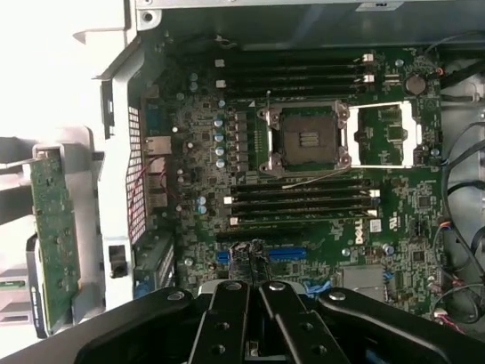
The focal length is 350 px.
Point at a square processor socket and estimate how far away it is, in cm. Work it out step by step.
Position in the image: (309, 136)
Edges: (282, 140), (337, 138)
Size in pixels = √((337 - 282)² + (140 - 138)²) = 55 px
Real size ≈ 5.7 cm
Distance = focal length · real size / size in pixels = 350 · 5.7 / 55 = 36.3 cm
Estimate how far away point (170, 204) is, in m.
0.35
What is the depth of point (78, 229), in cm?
37.2
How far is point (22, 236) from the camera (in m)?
0.37
